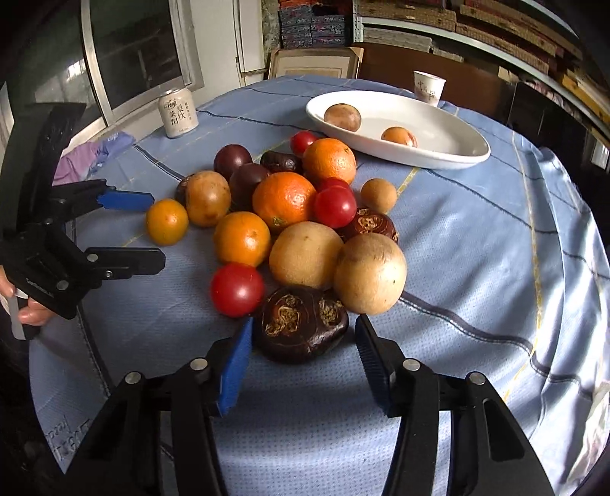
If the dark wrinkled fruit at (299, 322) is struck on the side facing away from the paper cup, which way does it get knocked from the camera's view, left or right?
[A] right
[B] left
A
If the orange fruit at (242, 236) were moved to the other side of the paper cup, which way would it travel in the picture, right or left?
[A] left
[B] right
B
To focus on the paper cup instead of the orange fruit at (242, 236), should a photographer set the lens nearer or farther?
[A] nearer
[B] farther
B
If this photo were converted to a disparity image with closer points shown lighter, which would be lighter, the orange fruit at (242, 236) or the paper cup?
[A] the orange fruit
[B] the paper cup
A
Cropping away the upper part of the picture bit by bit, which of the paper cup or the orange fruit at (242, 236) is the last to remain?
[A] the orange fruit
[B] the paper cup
A
